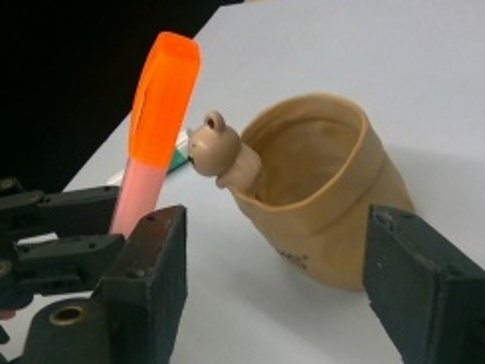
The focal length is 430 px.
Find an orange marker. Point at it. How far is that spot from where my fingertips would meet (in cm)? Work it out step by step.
Where the fingertips would meet: at (272, 237), depth ≈ 11.2 cm
Orange marker: at (171, 68), depth ≈ 13.2 cm
Ahead = object depth − fingertip depth = 13.2 − 11.2 = 2.0 cm
Right of the fingertips ≈ -3.0 cm
Down from the fingertips ≈ -5.1 cm
Straight-line distance = √(ahead² + right² + down²) = √(2.0² + (-3.0)² + (-5.1)²) = 6.2 cm
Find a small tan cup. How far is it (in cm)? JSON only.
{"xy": [349, 177], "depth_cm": 17.0}
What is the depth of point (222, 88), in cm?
44.1
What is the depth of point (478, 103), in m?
0.246
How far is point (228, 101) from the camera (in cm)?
41.8
